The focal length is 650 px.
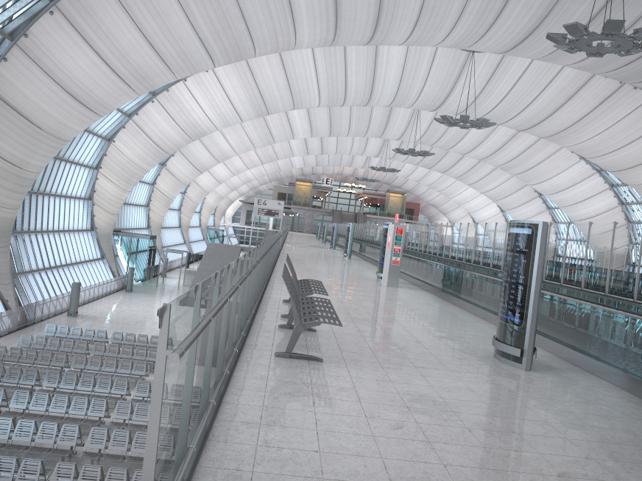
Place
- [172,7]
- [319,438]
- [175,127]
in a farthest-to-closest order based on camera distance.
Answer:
[175,127], [172,7], [319,438]

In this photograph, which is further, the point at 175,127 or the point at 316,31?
the point at 175,127

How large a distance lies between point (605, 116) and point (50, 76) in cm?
3698

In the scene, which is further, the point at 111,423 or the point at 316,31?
the point at 316,31

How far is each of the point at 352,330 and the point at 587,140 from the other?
150 ft

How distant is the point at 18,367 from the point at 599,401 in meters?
19.0

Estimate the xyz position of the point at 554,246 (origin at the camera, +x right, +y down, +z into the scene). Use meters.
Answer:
(5.09, 0.12, 14.17)

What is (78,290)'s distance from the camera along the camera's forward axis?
118 ft

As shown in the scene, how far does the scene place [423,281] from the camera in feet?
65.6

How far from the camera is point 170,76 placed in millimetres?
32143

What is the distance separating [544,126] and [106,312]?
34.5 meters

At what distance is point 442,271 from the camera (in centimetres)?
1769

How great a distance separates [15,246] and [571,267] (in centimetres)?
2998

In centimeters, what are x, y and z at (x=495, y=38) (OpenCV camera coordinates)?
(878, -1014, 3243)

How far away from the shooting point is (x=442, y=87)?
46.8 meters

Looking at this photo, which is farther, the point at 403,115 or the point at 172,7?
the point at 403,115

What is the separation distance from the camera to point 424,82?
152 ft

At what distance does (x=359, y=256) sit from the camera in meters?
37.7

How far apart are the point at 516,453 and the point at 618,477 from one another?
0.69 meters

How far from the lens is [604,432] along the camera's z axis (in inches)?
223

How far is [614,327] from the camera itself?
8.27 metres

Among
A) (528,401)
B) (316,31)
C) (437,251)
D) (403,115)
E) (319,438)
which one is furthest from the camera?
(403,115)

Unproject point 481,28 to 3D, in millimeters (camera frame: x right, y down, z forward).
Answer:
(7777, -10266, 31229)
